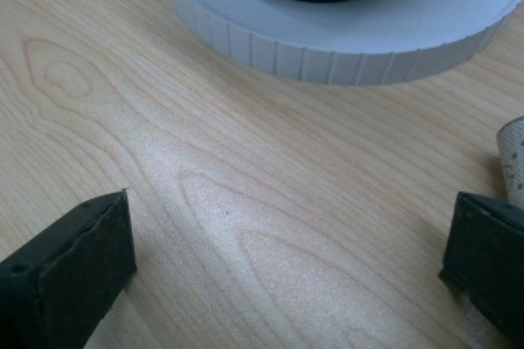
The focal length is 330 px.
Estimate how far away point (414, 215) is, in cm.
10.2
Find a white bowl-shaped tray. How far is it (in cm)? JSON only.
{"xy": [359, 42], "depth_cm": 11.8}
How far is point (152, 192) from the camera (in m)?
0.11
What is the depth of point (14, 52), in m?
0.14
